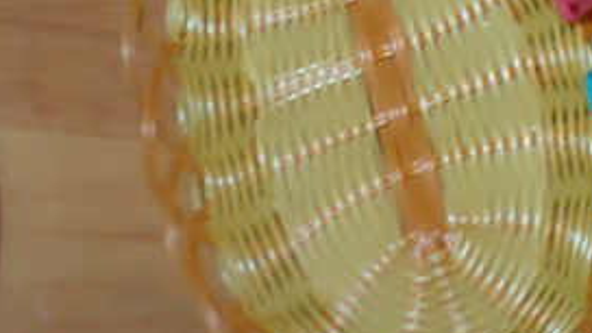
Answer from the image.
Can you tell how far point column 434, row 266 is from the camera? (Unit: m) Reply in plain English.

The estimated depth of point column 434, row 266 from the camera is 0.316m.

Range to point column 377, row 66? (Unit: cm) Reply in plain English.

The estimated depth of point column 377, row 66 from the camera is 32.3cm.

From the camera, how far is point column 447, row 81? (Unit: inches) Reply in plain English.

The range from the camera to point column 447, row 81 is 12.4in.

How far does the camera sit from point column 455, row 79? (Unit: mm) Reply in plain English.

Point column 455, row 79 is at a depth of 316mm.

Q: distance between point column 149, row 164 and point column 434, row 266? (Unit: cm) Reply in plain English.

The vector from point column 149, row 164 to point column 434, row 266 has a length of 9.5cm.

